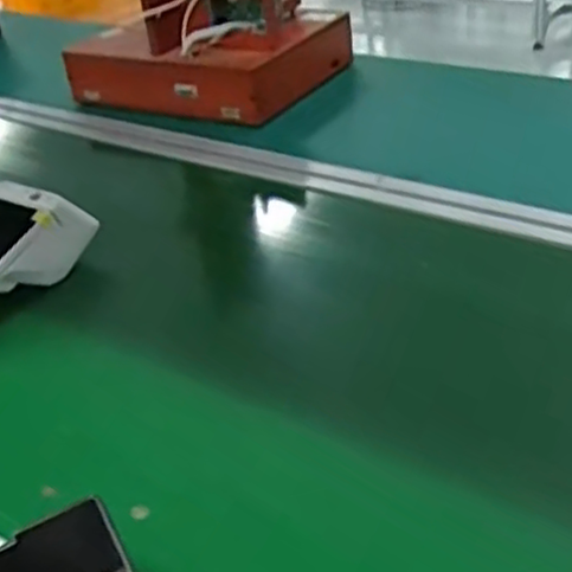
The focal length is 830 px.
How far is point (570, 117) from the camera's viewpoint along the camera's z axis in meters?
1.008

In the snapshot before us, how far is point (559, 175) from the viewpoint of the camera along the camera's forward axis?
1021 millimetres

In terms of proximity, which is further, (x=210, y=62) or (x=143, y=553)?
(x=210, y=62)

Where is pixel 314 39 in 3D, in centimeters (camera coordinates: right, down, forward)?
(3.2, -28.2, 94.2)

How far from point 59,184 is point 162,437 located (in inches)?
19.41

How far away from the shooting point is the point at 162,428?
1.770 feet

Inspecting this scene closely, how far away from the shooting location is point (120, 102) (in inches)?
37.99

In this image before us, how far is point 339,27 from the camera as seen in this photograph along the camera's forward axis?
3.194 ft

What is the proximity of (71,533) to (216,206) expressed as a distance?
22.03 inches

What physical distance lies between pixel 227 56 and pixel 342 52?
0.491 feet

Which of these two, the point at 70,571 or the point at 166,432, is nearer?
the point at 70,571

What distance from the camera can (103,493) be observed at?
0.480 metres

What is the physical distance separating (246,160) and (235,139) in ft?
0.087

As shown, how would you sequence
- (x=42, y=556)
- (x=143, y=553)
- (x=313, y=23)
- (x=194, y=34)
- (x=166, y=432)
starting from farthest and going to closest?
(x=313, y=23) → (x=194, y=34) → (x=166, y=432) → (x=143, y=553) → (x=42, y=556)

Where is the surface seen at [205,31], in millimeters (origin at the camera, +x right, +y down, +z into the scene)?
(-88, -278, 906)

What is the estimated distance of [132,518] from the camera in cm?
46.6

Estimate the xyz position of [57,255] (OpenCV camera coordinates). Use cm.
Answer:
(-18.3, -2.5, 68.4)

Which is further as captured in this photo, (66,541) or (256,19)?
(256,19)

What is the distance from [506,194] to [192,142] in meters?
0.395

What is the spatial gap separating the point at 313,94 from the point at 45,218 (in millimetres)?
407

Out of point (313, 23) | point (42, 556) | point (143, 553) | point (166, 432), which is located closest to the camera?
point (42, 556)

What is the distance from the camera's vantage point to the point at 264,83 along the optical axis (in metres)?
0.901

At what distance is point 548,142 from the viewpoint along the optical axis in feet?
3.334
